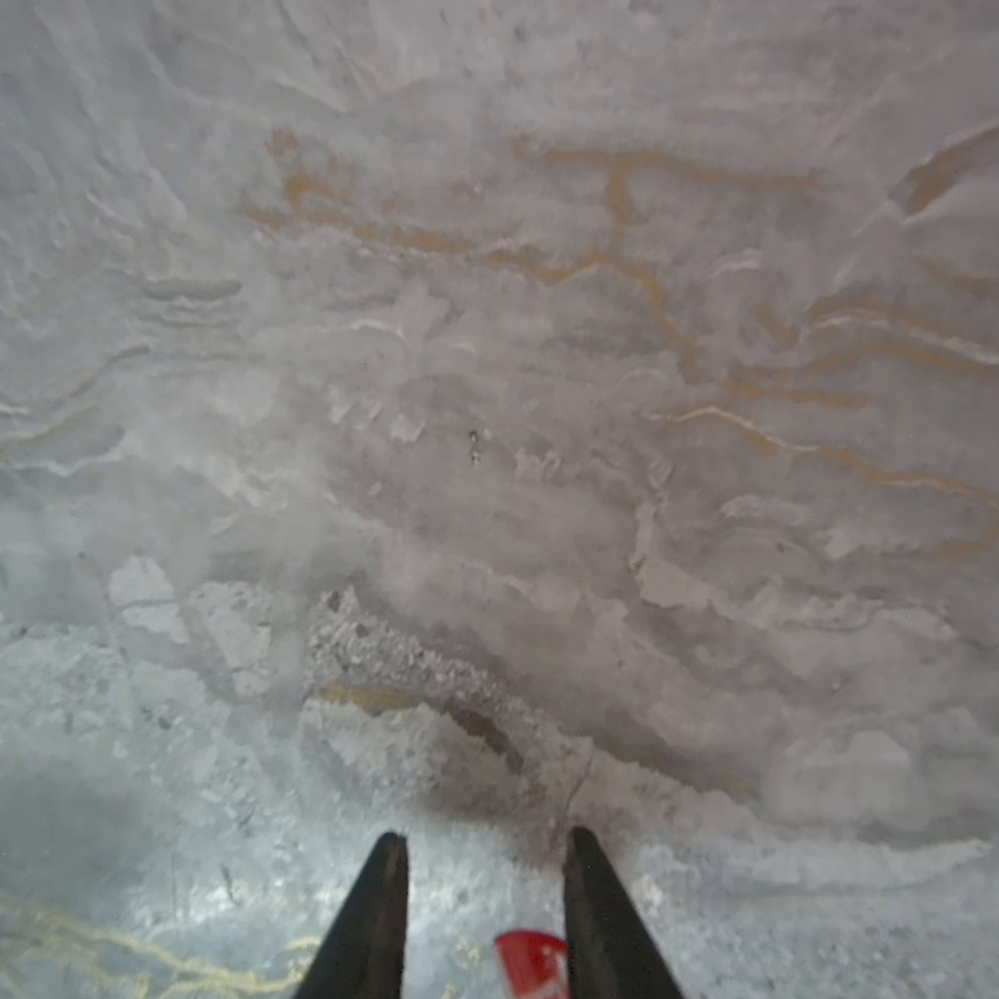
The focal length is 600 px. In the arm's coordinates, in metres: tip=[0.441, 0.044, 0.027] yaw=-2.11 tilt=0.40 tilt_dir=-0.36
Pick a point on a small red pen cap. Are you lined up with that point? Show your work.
Small red pen cap: pixel (532, 979)
Where the gripper would land: (498, 834)
Error right in the picture ≈ 0.006 m
Error up in the picture ≈ -0.026 m
Picture right, in the arm's axes = (cos(yaw), sin(yaw)) = (cos(-2.11), sin(-2.11)) = (-0.513, -0.858)
Picture up, in the arm's axes = (-sin(yaw), cos(yaw)) = (0.858, -0.513)
Move = error right × picture right + error up × picture up = 0.006 × (-0.513, -0.858) + (-0.026) × (0.858, -0.513) = (-0.025, 0.008) m
Goal = tip + move = (0.441, 0.044) + (-0.025, 0.008) = (0.416, 0.052) m
Length of the move = √((-0.025)² + 0.008²) = 0.026 m
Lined up (within 0.02 m)? 0.026 ≥ 0.02, so no
